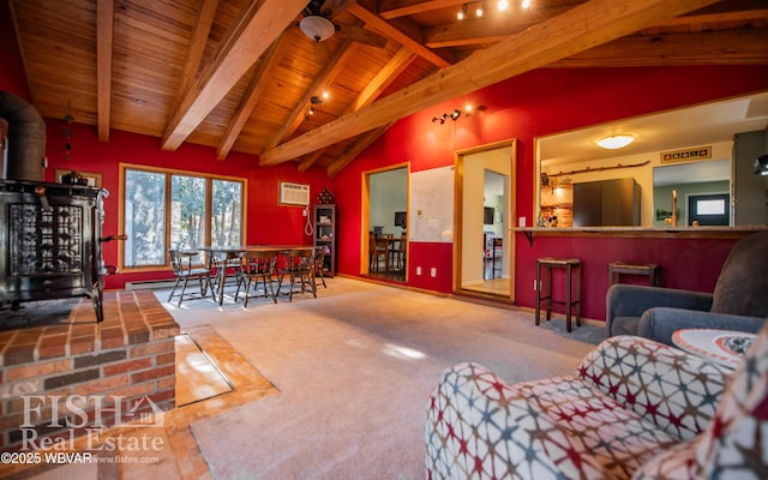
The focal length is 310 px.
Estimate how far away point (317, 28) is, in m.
2.777
